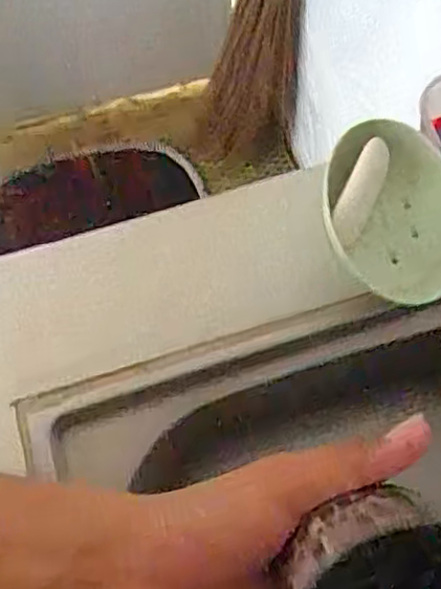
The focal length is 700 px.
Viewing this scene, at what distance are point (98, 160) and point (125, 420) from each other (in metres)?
1.053

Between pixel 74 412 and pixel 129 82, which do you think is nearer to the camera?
pixel 74 412

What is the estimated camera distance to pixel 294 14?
124.0 centimetres

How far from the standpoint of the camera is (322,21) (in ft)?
4.141

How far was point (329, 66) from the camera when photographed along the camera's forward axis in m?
1.357

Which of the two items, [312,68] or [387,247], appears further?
[312,68]

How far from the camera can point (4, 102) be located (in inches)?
56.27

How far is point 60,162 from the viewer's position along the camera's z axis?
143.4 centimetres

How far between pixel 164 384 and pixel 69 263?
0.351ft

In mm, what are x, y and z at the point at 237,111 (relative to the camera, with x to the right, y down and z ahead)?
(35, -385, 1451)

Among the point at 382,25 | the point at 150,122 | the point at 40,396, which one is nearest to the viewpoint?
the point at 40,396

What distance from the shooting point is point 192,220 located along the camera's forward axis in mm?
493

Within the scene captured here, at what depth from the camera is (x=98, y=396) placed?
0.471 metres

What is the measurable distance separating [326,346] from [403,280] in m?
0.071

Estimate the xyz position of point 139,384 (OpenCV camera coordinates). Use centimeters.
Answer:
(-5.3, 5.8, 47.4)

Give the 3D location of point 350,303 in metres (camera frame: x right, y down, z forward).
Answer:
(0.088, 0.006, 0.484)

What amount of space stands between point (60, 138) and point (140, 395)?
114.9 cm

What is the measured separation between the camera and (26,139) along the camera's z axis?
1.526m

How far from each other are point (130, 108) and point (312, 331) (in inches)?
44.43

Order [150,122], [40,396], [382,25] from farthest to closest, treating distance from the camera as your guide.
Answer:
[150,122]
[382,25]
[40,396]

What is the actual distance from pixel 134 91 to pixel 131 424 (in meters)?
1.182

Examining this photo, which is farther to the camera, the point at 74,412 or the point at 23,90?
the point at 23,90

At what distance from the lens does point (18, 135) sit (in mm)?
1512
